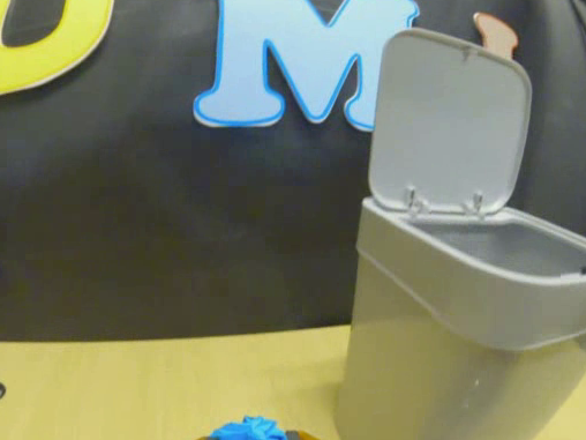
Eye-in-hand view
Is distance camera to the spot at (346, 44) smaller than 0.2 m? nope
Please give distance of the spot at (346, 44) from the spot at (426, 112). 25.1 cm
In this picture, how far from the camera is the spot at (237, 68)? 47.7 cm
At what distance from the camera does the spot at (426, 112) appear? 34.3 cm
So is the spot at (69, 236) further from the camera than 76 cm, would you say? nope
